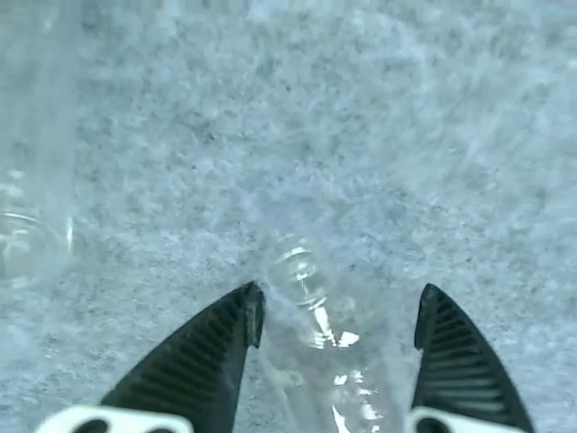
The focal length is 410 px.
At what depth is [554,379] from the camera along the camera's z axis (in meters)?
0.152

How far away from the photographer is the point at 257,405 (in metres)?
0.166

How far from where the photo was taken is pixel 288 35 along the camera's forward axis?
0.349 feet

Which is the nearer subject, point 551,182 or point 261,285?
point 551,182

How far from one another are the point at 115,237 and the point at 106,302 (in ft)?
0.094

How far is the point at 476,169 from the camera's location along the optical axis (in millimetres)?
119

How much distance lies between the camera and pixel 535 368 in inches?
5.91

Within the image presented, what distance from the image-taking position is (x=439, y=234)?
0.128m

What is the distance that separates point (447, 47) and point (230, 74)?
0.189 ft

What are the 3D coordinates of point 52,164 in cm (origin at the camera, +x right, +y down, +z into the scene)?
(-7.6, -1.6, 12.6)

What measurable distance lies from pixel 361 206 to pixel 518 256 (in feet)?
0.175

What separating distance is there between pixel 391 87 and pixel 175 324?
0.111 m

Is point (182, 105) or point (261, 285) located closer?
point (182, 105)

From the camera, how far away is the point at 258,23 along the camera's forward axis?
0.106 m

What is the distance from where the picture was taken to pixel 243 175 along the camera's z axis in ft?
0.405

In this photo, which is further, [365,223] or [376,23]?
[365,223]

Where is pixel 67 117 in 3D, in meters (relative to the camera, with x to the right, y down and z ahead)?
(-0.068, -0.029, 0.119)
